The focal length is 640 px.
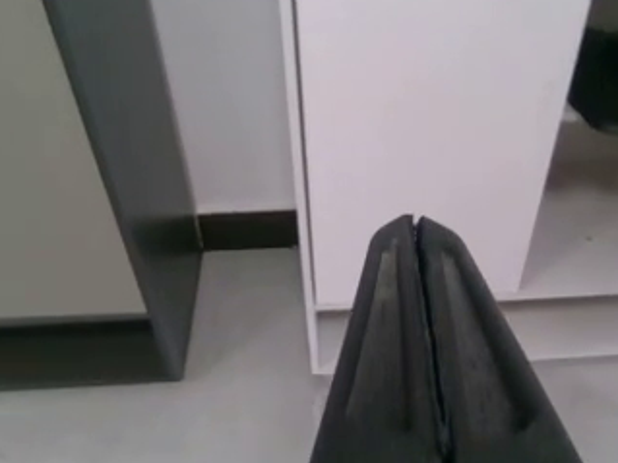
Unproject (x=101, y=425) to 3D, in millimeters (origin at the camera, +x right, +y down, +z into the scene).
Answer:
(-232, 220, 730)

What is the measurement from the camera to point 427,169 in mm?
566

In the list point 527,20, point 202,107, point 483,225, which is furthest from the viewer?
point 202,107

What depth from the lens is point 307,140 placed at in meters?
0.545

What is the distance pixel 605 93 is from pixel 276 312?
1.550ft

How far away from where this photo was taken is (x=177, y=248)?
78.9 cm

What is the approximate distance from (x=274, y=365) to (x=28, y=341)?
290 mm

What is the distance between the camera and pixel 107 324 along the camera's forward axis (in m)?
0.779

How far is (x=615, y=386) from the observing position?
72.9 centimetres

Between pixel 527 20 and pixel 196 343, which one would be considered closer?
pixel 527 20

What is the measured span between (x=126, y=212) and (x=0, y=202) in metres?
0.105

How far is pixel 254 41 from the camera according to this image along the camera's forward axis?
0.748 meters

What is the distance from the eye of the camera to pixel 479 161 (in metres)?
0.562

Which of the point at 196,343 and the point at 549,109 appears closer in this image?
the point at 549,109

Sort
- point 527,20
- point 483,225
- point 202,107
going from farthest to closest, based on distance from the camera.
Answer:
point 202,107
point 483,225
point 527,20

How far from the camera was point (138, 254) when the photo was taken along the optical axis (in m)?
0.632

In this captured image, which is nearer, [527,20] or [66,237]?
[527,20]

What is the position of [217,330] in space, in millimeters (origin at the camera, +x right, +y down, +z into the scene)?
(-115, 128, 825)

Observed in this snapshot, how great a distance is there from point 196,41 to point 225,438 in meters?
0.450

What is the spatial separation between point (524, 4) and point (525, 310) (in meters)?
0.394

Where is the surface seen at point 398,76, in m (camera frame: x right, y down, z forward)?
(0.072, -0.123, 0.509)

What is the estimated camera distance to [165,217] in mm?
746

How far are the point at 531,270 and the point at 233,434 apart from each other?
386 millimetres
